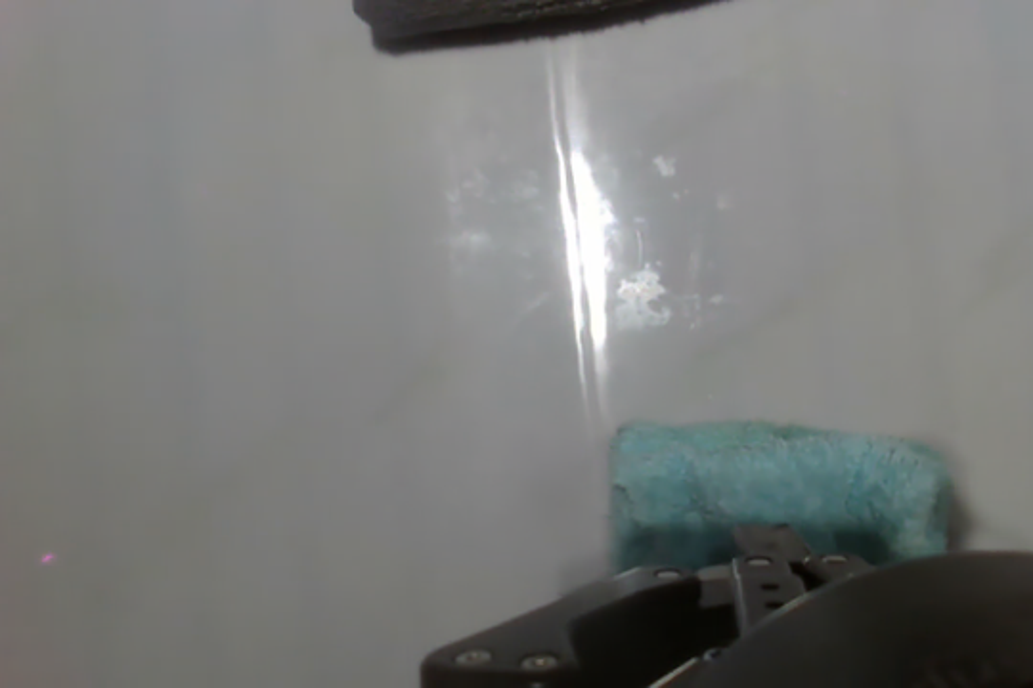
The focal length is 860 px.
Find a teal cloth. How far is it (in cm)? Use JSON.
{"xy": [708, 476], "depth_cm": 32.3}
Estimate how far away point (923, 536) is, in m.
0.316
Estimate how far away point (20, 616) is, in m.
0.362
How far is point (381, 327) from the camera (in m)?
0.368
